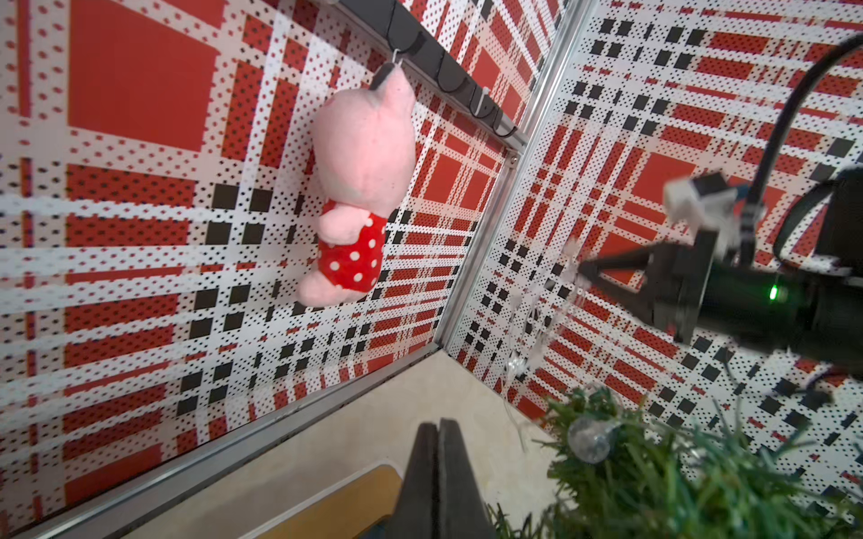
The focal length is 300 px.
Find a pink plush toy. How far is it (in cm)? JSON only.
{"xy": [364, 128], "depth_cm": 22.8}
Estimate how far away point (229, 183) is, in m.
0.263
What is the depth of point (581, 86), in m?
0.581
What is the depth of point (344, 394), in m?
0.495
